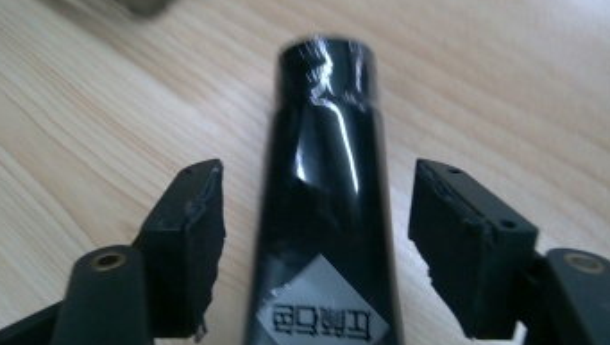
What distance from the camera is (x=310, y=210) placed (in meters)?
0.120

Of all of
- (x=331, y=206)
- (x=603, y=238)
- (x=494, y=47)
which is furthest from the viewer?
(x=494, y=47)

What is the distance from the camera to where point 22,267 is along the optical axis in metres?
0.148

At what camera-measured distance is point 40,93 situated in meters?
0.173

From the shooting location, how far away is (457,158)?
0.510 ft

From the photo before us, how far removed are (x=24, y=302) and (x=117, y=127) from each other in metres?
0.078

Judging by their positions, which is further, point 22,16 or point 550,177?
point 22,16

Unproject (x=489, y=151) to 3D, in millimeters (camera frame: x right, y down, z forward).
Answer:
(72, -8, 156)

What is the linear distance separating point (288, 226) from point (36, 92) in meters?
0.142

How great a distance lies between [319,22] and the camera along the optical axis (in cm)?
17.9

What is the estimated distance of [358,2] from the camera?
182 mm

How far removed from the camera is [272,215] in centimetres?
12.2

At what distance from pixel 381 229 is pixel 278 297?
0.123 ft

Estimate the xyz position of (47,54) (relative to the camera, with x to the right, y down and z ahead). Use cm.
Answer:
(-12.5, -5.7, 18.0)

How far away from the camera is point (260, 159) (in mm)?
159

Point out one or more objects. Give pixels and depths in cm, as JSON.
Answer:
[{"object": "black tube", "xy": [326, 220], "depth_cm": 11.9}]

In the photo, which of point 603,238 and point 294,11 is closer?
point 603,238
